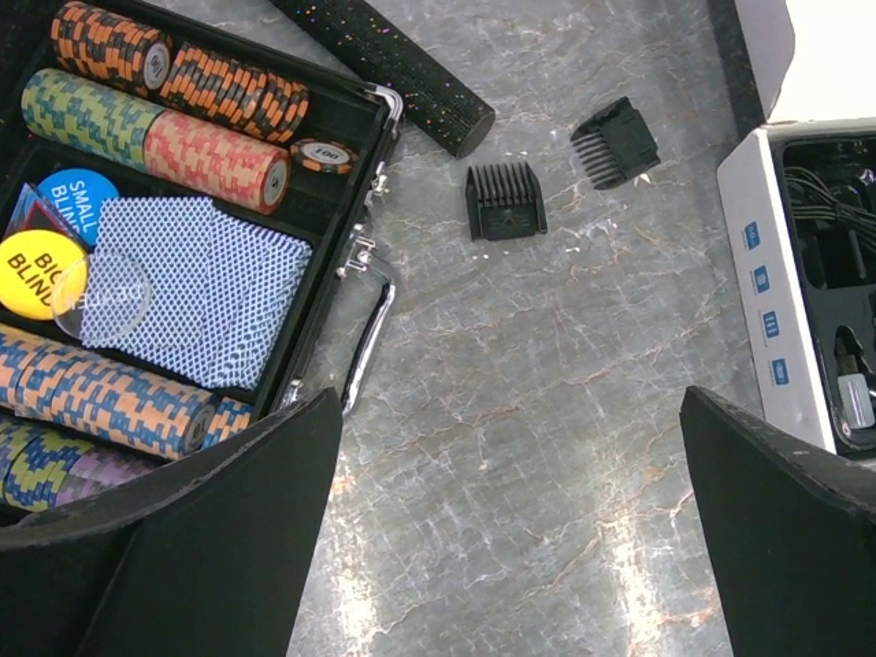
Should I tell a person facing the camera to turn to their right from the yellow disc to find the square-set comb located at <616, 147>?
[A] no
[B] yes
[A]
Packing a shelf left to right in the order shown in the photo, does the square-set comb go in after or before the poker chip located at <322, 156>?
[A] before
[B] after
[B]
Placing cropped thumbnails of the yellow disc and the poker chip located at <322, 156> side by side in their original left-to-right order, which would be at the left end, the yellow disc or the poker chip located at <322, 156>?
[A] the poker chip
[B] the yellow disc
[B]
